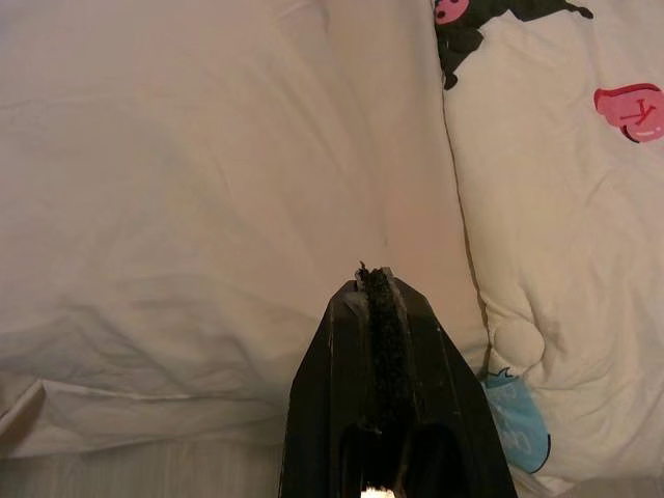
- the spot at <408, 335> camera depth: 79 mm
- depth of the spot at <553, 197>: 353 mm
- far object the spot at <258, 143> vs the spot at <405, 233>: the spot at <405, 233>
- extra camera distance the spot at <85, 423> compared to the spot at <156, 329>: 71 mm
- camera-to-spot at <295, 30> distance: 292 mm
